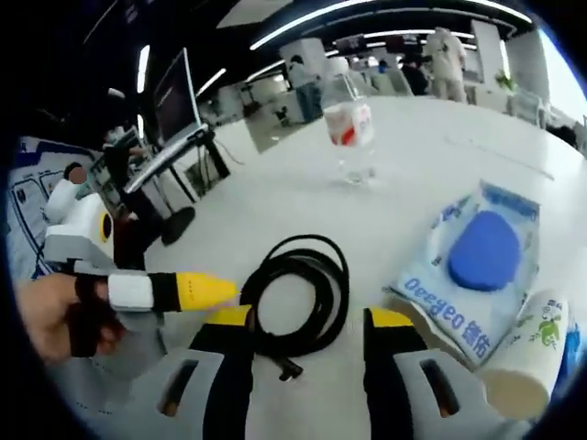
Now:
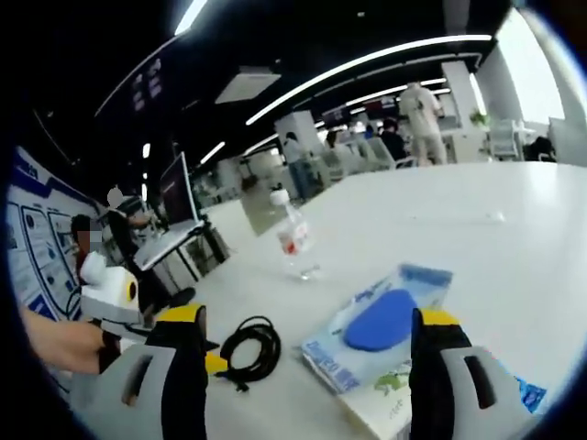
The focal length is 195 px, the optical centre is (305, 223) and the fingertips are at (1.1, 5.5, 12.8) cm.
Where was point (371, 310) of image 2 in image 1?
[469, 233]
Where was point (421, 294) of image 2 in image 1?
[514, 223]
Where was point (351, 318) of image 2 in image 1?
[450, 242]
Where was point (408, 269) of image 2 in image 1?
[491, 190]
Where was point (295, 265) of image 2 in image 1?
[345, 165]
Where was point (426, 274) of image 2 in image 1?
[513, 200]
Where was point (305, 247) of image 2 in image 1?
[366, 137]
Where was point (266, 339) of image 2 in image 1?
[320, 277]
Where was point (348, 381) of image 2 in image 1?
[480, 343]
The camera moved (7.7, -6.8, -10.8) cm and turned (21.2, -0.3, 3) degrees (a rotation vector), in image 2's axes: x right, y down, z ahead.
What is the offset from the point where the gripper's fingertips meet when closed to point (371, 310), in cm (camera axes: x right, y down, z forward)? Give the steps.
Match in image 1: (469, 233)
Lens distortion: too large to triangulate
Depth by eye ≈ 23.7 cm
Right of the camera ≈ 8.9 cm
Down from the camera ≈ 11.8 cm
Offset = (right, down, depth) - fingertips = (8.9, 11.8, 23.7) - (1.1, 5.5, 12.8) = (7.8, 6.3, 10.9) cm
Is that point where the fingertips would close? no
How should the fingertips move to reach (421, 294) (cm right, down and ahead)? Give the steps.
Match in image 1: (514, 223)
Lens distortion: too large to triangulate
Depth by eye ≈ 22.2 cm
Right of the camera ≈ 16.0 cm
Down from the camera ≈ 9.8 cm
Offset = (right, down, depth) - fingertips = (16.0, 9.8, 22.2) - (1.1, 5.5, 12.8) = (14.9, 4.3, 9.4) cm
Is that point where the fingertips would close? no
